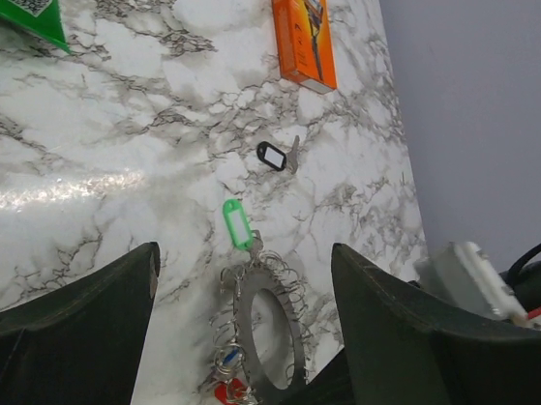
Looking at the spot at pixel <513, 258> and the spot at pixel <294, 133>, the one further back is the spot at pixel <513, 258>.
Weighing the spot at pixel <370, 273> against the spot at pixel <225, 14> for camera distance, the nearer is the spot at pixel <370, 273>.
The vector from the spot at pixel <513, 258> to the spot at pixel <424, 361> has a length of 84.9 cm.
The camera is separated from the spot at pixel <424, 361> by 6.7 cm.
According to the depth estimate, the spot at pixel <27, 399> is 6.5 cm from the camera.
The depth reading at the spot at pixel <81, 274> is 23.6 cm.
